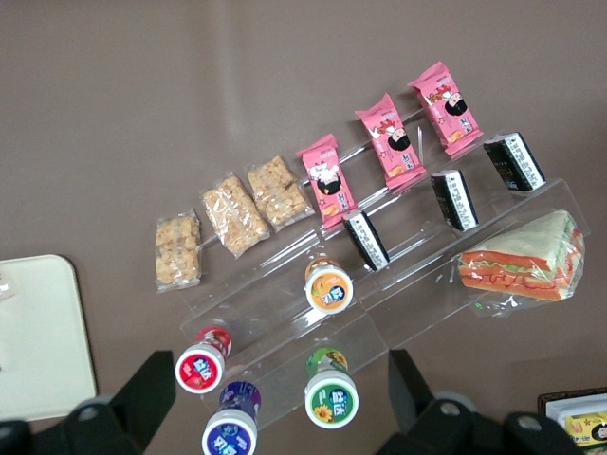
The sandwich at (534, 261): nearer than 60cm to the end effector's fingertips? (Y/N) Y.
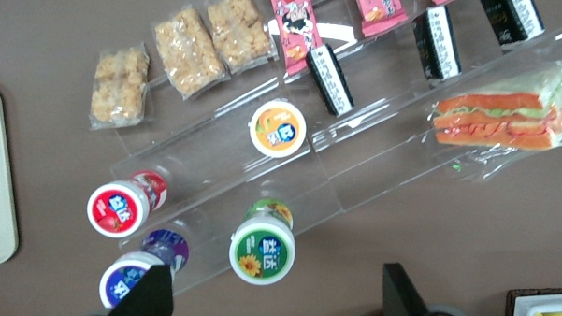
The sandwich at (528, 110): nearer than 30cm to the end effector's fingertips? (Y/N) Y.
